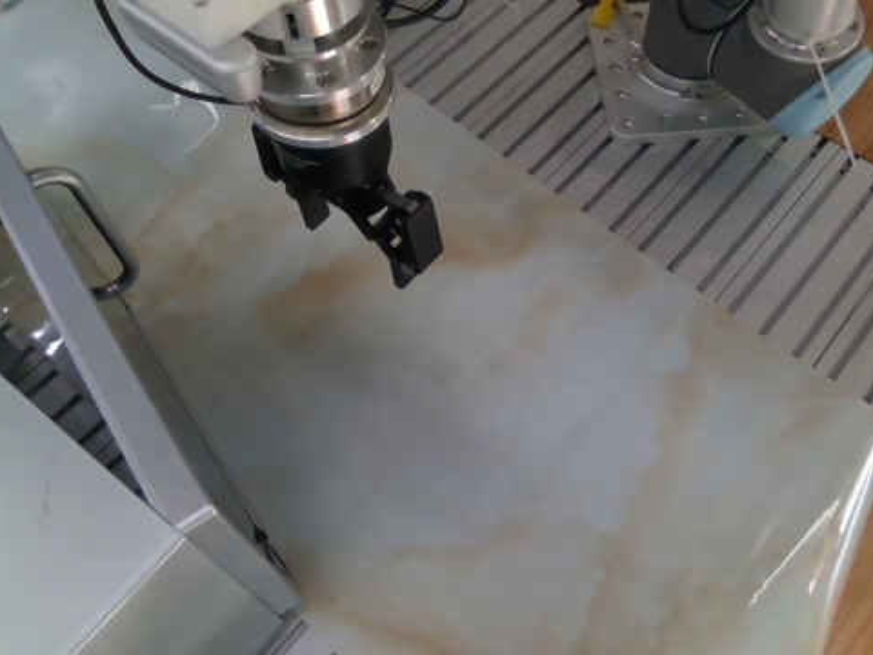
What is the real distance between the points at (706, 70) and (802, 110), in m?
0.132
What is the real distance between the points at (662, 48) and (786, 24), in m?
0.192
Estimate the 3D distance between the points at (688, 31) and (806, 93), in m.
0.156
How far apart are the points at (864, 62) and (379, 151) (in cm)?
57.1
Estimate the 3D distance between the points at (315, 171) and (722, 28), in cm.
56.1
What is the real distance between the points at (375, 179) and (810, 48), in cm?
50.4
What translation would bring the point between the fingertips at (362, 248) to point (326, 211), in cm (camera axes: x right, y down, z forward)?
-3.1, -3.0, 1.2
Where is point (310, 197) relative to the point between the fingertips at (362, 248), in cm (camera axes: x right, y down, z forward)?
-3.7, -3.7, -1.6
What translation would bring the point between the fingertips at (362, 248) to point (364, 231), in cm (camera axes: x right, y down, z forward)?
1.5, -0.4, -7.2
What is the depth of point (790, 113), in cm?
87.7
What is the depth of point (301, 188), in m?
0.594
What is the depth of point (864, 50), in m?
0.857
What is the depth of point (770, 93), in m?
0.883
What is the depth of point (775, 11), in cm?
81.2
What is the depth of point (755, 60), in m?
0.868
